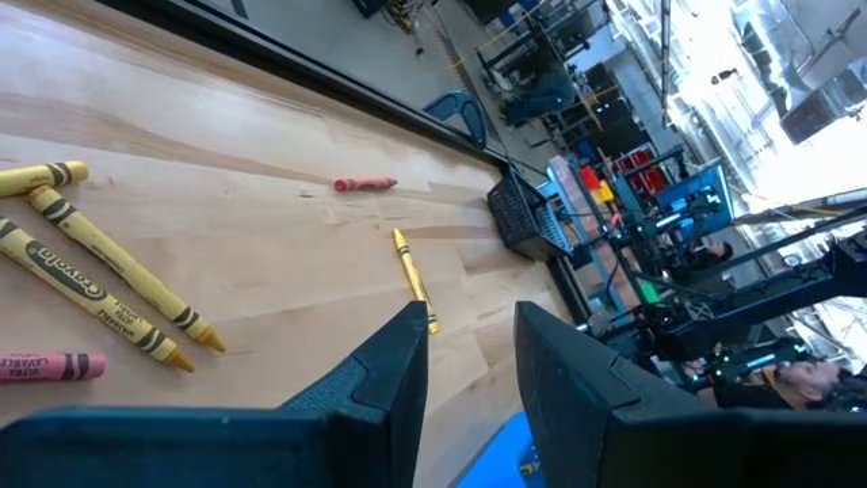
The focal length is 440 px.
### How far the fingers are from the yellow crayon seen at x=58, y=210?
16.7 cm

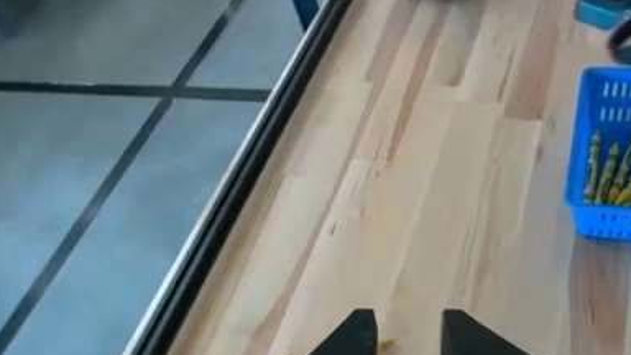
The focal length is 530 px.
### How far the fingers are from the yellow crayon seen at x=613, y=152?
42.0 cm

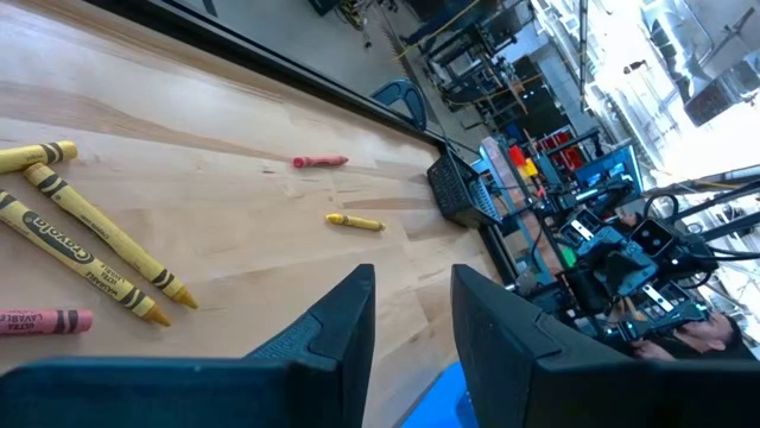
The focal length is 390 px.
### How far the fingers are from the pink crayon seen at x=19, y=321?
14.4 cm

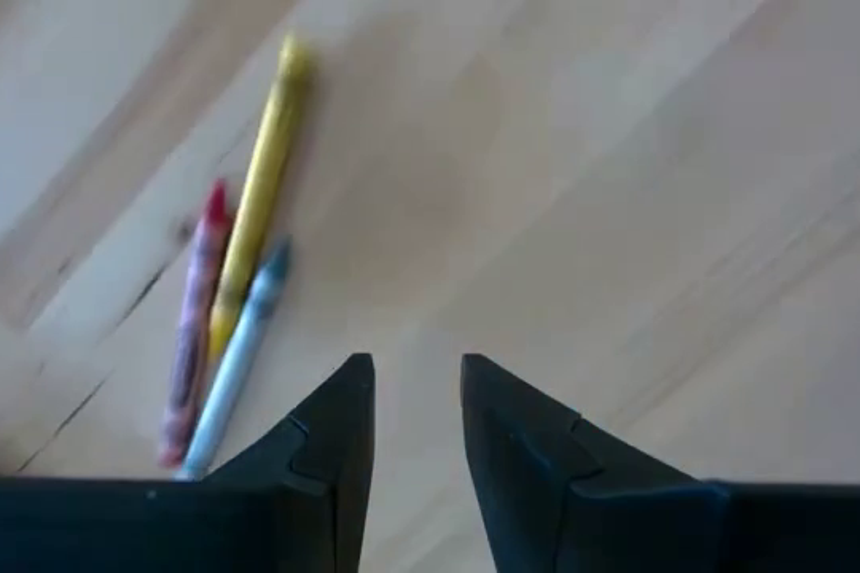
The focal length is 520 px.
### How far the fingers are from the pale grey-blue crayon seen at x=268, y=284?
6.3 cm

